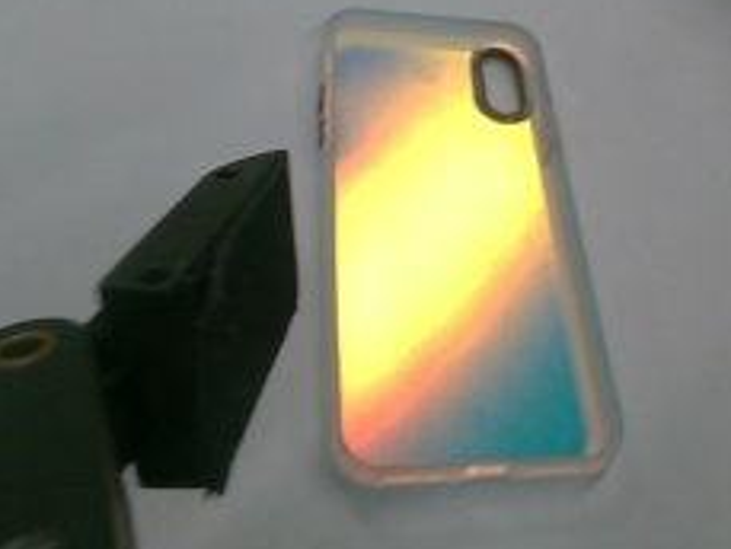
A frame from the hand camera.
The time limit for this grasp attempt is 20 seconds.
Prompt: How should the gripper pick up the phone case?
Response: It should grasp the case gently by its side edges, so as to avoid scratching the back or bending the frame.

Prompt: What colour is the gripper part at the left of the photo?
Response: The gripper part is black.

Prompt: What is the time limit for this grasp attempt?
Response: 20 seconds

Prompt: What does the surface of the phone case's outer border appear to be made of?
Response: Translucent plastic or rubber

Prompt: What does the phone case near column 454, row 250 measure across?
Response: For the phone case near column 454, row 250, the width is 3.0 inches.

